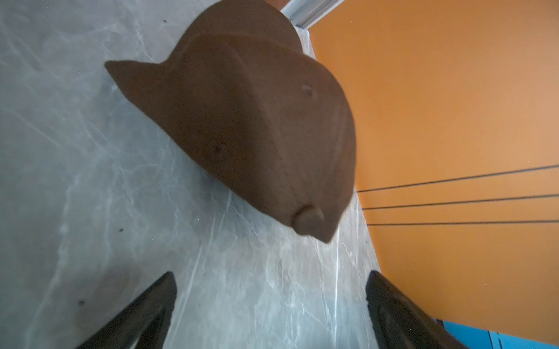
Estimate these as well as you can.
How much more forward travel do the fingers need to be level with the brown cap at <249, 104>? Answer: 21 mm
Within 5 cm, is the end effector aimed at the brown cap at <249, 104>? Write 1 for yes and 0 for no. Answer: 0
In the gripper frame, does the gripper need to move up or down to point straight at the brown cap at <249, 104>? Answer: up
